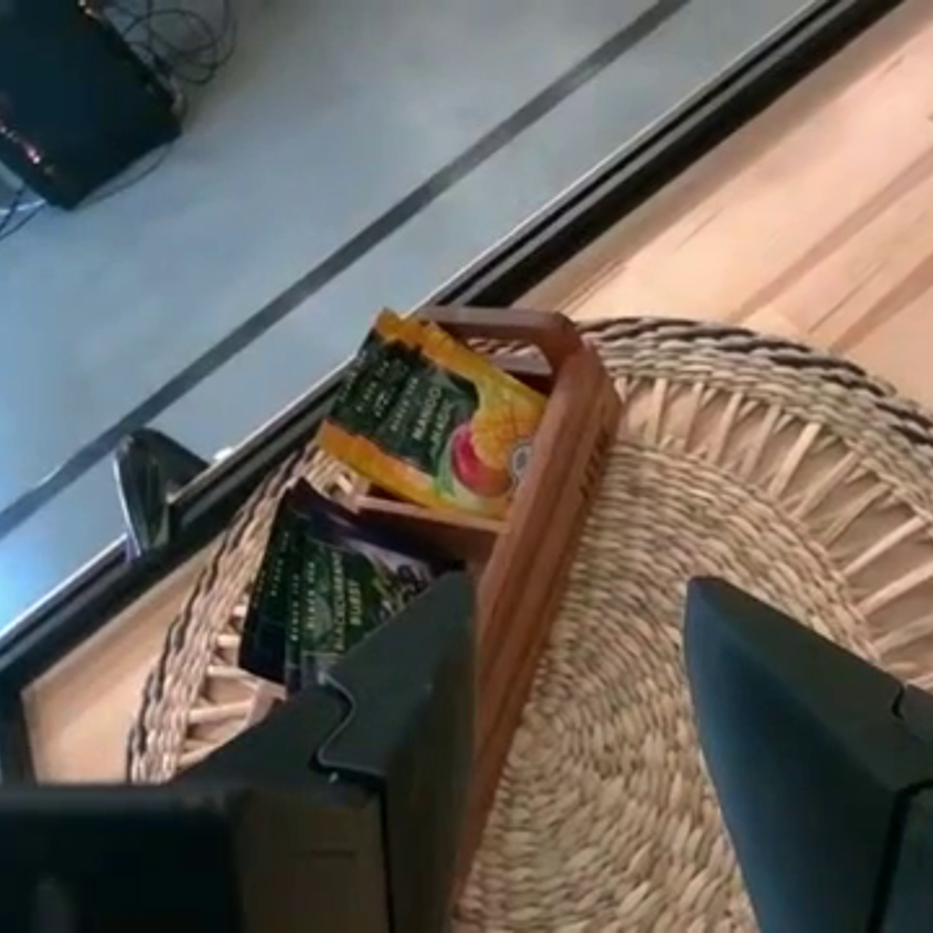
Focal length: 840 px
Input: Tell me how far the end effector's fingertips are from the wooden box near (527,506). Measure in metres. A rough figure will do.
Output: approx 0.19 m
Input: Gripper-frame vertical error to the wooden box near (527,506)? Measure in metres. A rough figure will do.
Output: 0.06 m down
